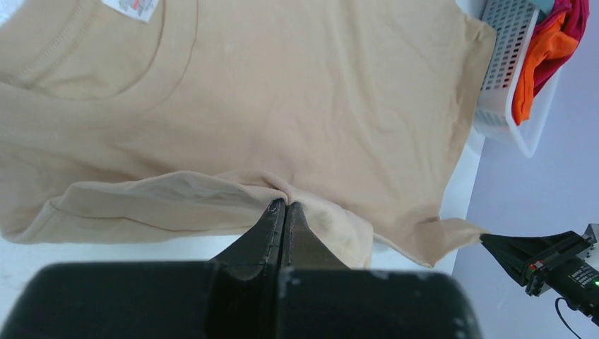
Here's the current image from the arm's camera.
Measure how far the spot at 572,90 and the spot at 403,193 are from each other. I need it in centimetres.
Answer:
48.1 cm
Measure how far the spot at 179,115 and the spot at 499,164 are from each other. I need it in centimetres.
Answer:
75.8 cm
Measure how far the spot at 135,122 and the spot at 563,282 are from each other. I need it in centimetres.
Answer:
55.3 cm
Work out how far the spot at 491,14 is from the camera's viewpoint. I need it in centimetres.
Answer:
56.6 cm
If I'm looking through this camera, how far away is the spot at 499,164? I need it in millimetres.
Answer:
732 mm
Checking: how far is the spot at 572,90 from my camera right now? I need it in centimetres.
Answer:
65.1 cm
